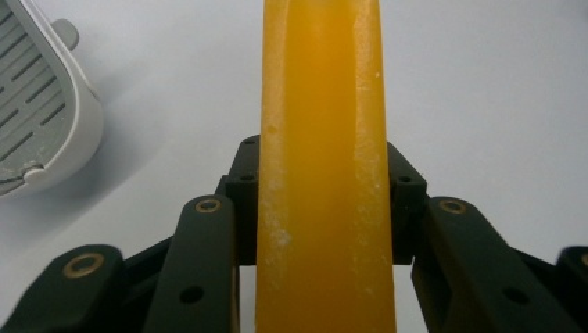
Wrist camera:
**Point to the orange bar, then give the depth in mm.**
column 322, row 172, 74 millimetres

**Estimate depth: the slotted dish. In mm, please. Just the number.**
164

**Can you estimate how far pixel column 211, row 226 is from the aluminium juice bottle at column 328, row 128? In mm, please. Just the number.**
not found

